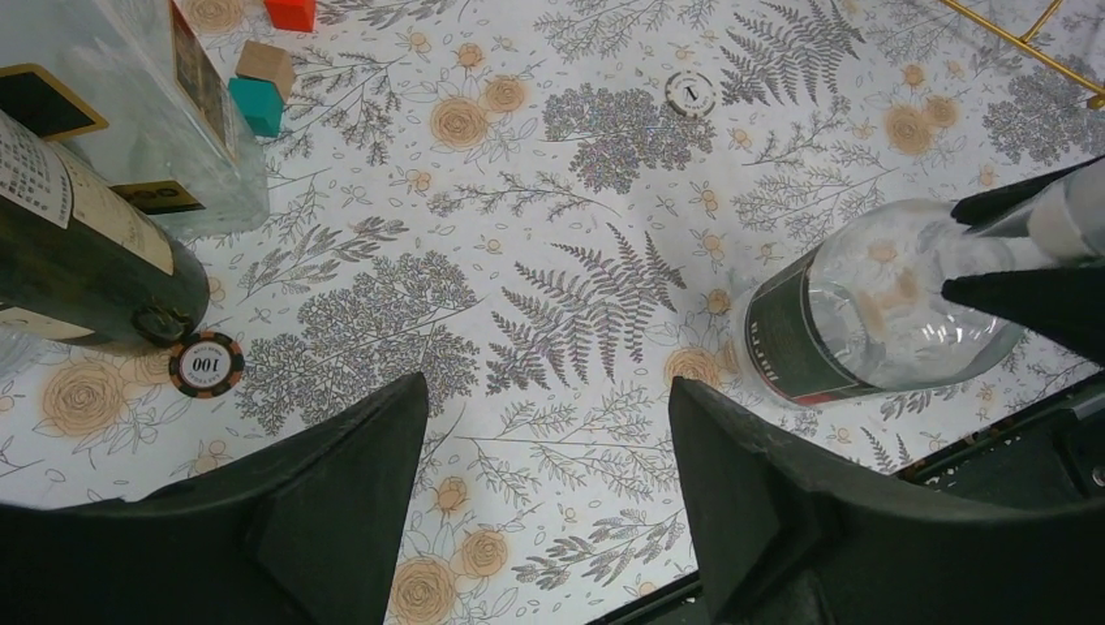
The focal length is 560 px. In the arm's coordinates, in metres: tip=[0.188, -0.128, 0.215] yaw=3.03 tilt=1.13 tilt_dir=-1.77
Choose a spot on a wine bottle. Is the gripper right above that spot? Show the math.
Wine bottle: at (102, 280)
Spot straight below the gripper: (491, 428)
Error right in the picture: about -0.177 m
Error up in the picture: about 0.056 m
Picture right, in the arm's axes = (cos(yaw), sin(yaw)) = (cos(3.03), sin(3.03)) = (-0.994, 0.111)
Picture up, in the arm's axes = (-sin(yaw), cos(yaw)) = (-0.111, -0.994)
Move = error right * picture right + error up * picture up = -0.177 * (-0.994, 0.111) + 0.056 * (-0.111, -0.994) = (0.170, -0.075) m
Target = tip + move = (0.188, -0.128) + (0.170, -0.075) = (0.358, -0.203) m
Distance to move = sqrt(0.170^2 + (-0.075)^2) = 0.186 m
Lined up (within 0.02 m)? 0.186 >= 0.02, so no
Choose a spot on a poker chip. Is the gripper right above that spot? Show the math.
Poker chip: at (205, 361)
Spot straight below the gripper: (491, 428)
Error right in the picture: about -0.169 m
Error up in the picture: about 0.036 m
Picture right, in the arm's axes = (cos(yaw), sin(yaw)) = (cos(3.03), sin(3.03)) = (-0.994, 0.111)
Picture up, in the arm's axes = (-sin(yaw), cos(yaw)) = (-0.111, -0.994)
Move = error right * picture right + error up * picture up = -0.169 * (-0.994, 0.111) + 0.036 * (-0.111, -0.994) = (0.164, -0.055) m
Target = tip + move = (0.188, -0.128) + (0.164, -0.055) = (0.352, -0.183) m
Distance to move = sqrt(0.164^2 + (-0.055)^2) = 0.173 m
Lined up (within 0.02 m)? 0.173 >= 0.02, so no
